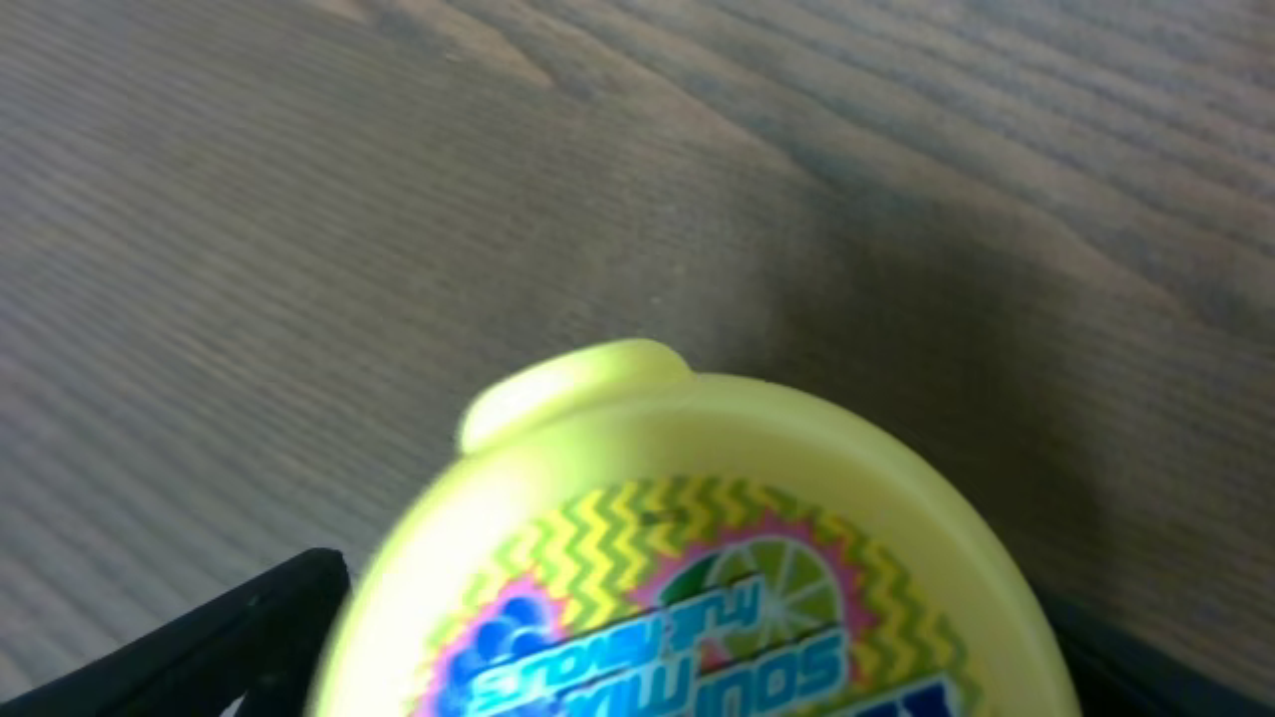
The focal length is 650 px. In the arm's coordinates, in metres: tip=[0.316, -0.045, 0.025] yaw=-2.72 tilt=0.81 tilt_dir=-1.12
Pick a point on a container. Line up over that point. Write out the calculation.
Container: pixel (680, 548)
Spot straight below the gripper: (635, 587)
Gap right in the image ≈ 0.006 m
Gap up in the image ≈ 0.003 m
Image right, in the arm's axes = (cos(yaw), sin(yaw)) = (cos(-2.72), sin(-2.72)) = (-0.912, -0.409)
Image up, in the arm's axes = (-sin(yaw), cos(yaw)) = (0.409, -0.912)
Move = gap right * image right + gap up * image up = 0.006 * (-0.912, -0.409) + 0.003 * (0.409, -0.912) = (-0.004, -0.005) m
Goal = tip + move = (0.316, -0.045) + (-0.004, -0.005) = (0.312, -0.050) m
Length of the move = sqrt((-0.004)^2 + (-0.005)^2) = 0.006 m
Lined up before moving (within 0.02 m)? 0.006 < 0.02, so yes
